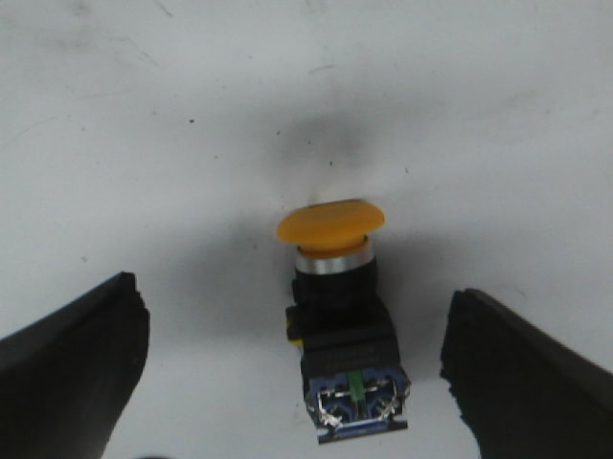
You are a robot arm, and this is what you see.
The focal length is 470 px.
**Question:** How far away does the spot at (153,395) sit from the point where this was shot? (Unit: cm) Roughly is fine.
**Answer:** Approximately 19 cm.

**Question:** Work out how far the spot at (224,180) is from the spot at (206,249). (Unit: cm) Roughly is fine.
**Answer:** Roughly 3 cm.

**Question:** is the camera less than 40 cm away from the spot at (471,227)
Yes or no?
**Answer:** Yes

